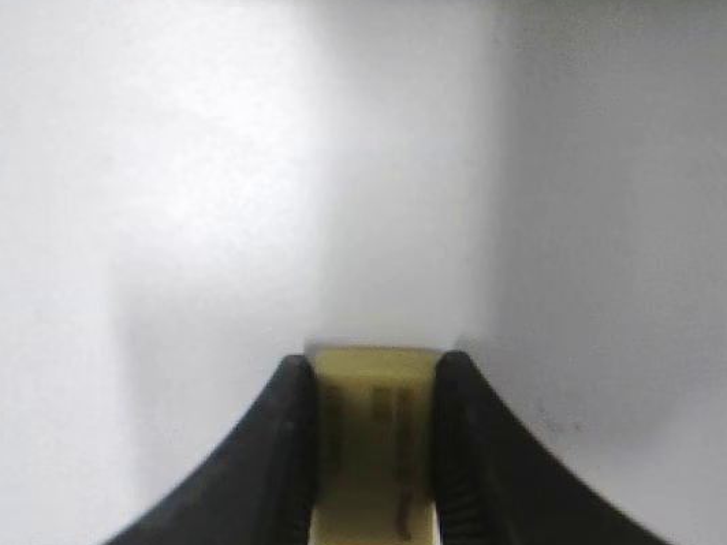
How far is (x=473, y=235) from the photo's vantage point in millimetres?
113

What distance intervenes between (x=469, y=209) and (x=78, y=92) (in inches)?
2.56

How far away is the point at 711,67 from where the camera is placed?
104 millimetres

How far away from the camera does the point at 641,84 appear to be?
10.5 centimetres

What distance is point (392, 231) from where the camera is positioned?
0.113 metres

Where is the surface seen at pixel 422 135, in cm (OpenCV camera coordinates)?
(1.0, -2.2, 10.8)

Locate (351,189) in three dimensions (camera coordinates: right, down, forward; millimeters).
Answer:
(-2, -14, 111)

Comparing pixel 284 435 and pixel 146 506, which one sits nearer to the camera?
pixel 284 435

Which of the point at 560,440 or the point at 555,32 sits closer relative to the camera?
the point at 555,32

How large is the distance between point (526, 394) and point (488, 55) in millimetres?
59

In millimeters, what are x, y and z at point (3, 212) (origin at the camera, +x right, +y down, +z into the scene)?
(-59, -10, 113)

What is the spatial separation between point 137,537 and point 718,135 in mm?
101

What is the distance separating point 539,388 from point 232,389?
0.055m

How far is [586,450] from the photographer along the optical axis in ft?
0.406

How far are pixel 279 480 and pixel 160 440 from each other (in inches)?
2.03

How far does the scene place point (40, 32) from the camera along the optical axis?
0.344ft

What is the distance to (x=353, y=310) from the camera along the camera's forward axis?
0.383 feet

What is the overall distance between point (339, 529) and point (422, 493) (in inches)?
0.56

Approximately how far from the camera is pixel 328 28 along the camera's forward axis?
0.103m

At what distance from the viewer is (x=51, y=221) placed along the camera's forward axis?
11.4cm

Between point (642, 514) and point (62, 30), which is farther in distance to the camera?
point (642, 514)
